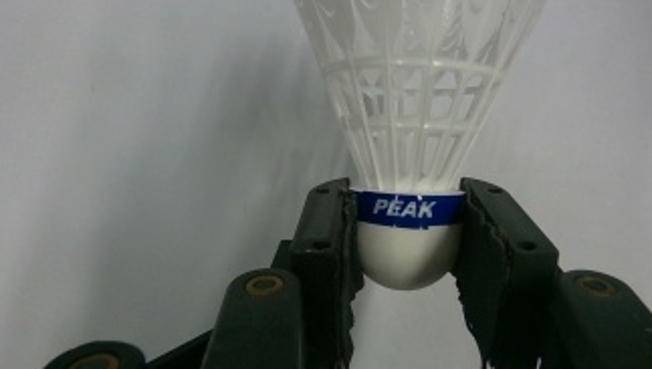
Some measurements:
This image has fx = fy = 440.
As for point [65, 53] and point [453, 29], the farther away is point [65, 53].
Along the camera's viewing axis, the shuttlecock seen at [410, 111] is 0.071 metres out.
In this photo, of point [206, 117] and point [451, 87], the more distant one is point [206, 117].
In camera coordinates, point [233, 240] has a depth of 0.151 metres.
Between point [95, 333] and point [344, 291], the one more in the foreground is point [344, 291].
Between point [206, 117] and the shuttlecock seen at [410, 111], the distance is 0.102 metres.
